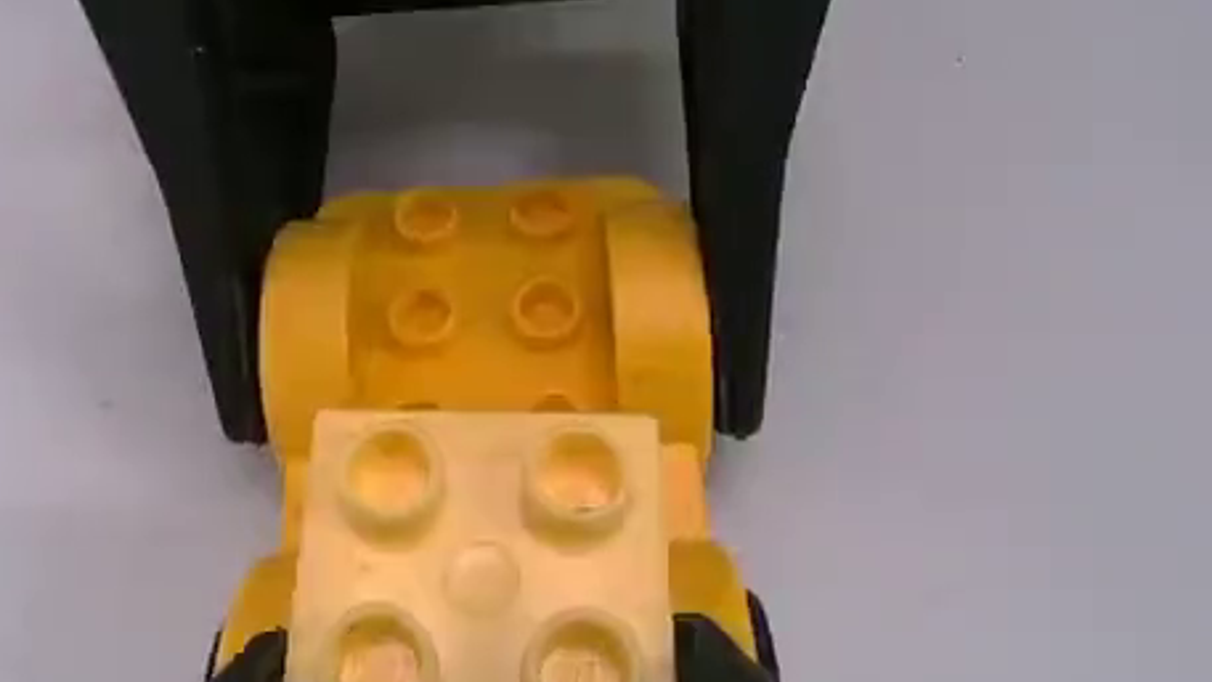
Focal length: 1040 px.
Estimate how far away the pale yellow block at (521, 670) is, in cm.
8.6
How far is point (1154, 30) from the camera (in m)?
0.191
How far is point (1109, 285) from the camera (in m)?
0.163
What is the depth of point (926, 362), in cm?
15.7
